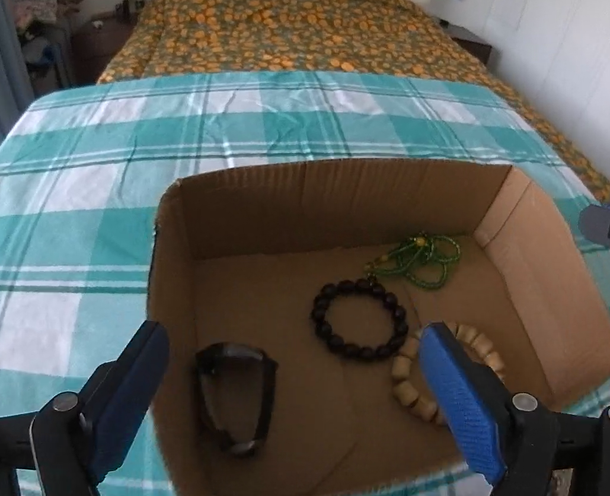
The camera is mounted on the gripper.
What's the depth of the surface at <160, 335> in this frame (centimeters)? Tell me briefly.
Roughly 10.5 centimeters from the viewpoint.
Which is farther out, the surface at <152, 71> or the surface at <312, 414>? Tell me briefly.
Probably the surface at <152, 71>.
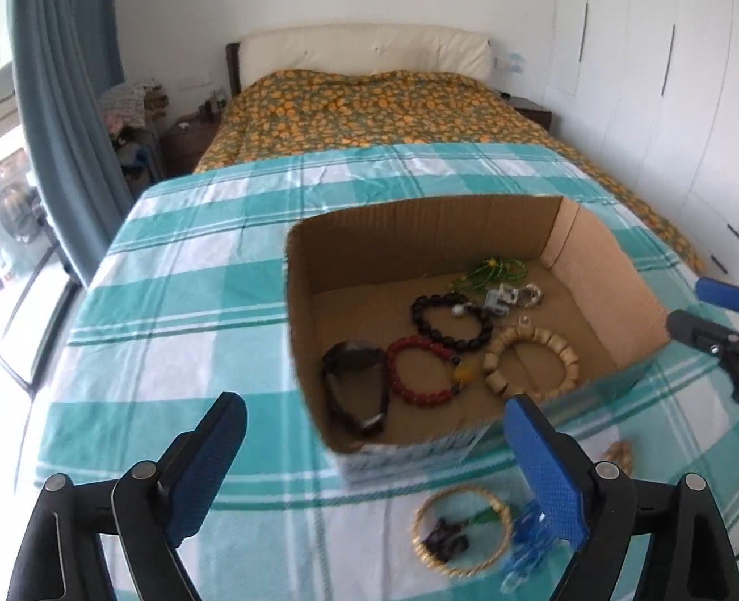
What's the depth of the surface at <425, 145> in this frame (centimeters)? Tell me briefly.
Roughly 64.0 centimeters from the viewpoint.
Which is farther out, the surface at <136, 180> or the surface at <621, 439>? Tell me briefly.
Probably the surface at <136, 180>.
